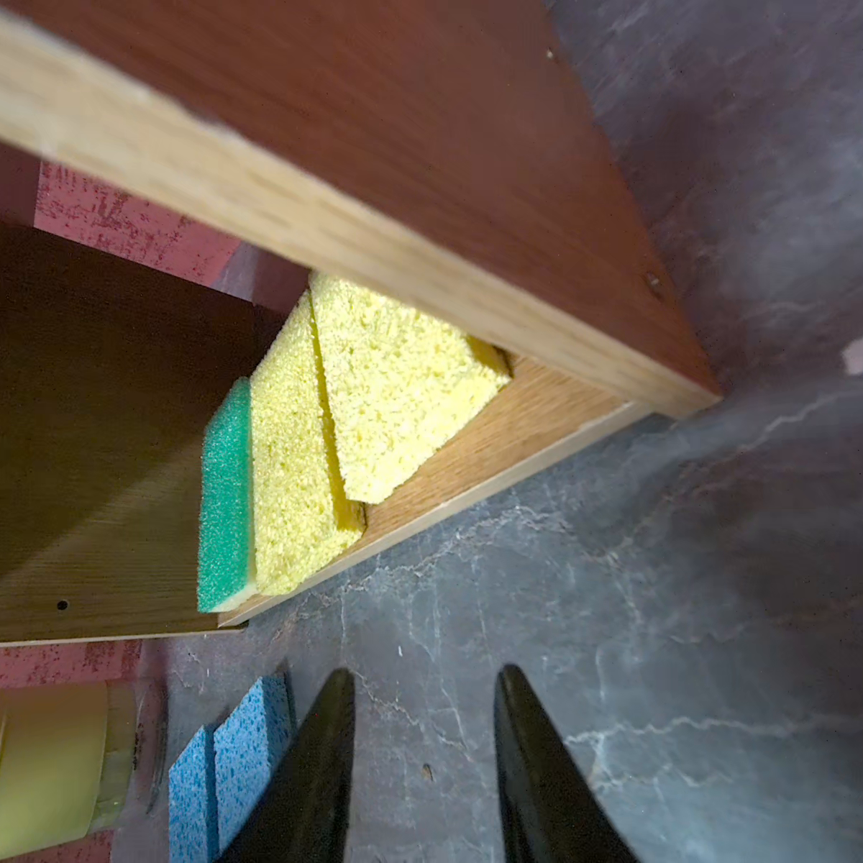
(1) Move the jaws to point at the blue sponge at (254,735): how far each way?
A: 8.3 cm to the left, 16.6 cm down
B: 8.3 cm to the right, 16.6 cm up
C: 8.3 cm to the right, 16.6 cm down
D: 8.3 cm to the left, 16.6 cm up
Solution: A: 8.3 cm to the left, 16.6 cm down
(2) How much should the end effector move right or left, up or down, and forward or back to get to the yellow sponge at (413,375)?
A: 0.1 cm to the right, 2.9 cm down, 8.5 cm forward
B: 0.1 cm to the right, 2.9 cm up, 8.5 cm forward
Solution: B: 0.1 cm to the right, 2.9 cm up, 8.5 cm forward
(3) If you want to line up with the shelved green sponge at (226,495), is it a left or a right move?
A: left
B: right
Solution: A: left
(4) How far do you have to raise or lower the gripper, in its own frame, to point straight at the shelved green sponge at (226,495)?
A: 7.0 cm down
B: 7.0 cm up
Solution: A: 7.0 cm down
